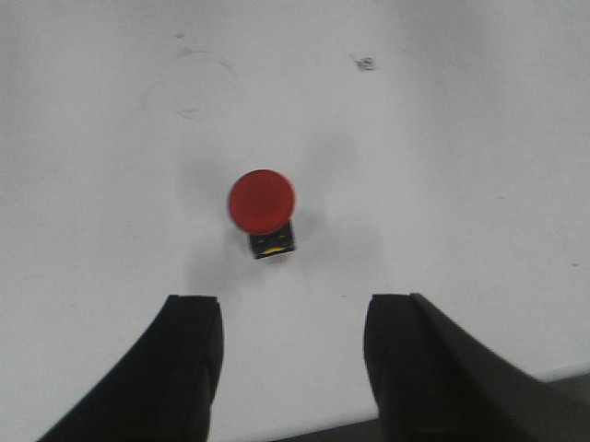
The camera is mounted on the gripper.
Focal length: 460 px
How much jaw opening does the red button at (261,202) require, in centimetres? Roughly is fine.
4 cm.

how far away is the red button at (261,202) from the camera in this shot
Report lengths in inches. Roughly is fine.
10 in.

